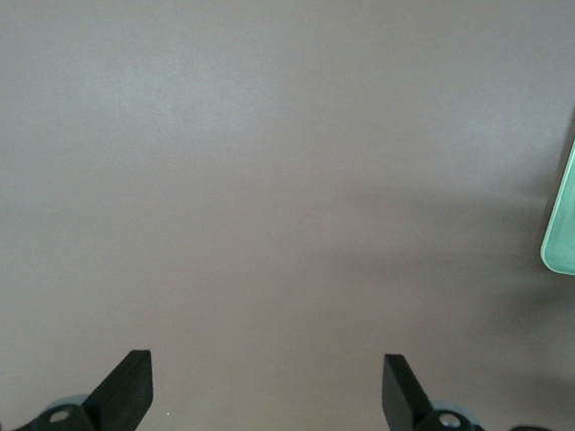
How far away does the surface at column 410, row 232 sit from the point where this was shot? 23 inches or so.
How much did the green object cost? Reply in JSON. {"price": null, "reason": "can't tell from the photo"}
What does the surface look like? It is a plain, smooth, greyish-beige surface with a slight sheen.
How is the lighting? Dim and soft, with faint shadows
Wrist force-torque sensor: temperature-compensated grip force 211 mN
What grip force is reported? The reported grip force is 211 mN.
